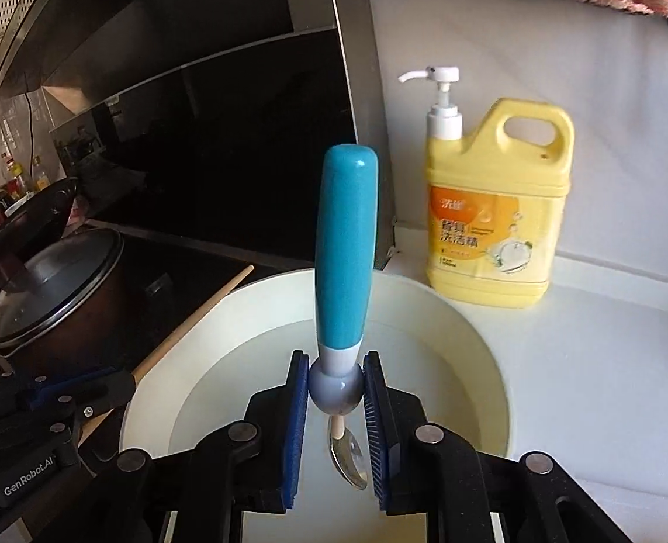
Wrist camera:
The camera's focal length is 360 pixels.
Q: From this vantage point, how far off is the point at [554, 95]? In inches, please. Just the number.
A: 11.0
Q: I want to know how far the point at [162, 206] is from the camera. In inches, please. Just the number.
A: 23.2
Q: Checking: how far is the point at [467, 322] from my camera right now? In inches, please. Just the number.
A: 10.3
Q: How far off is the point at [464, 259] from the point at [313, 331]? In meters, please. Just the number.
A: 0.167
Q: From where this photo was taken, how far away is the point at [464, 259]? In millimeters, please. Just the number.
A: 344
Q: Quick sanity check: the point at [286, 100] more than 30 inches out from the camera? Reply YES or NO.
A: NO
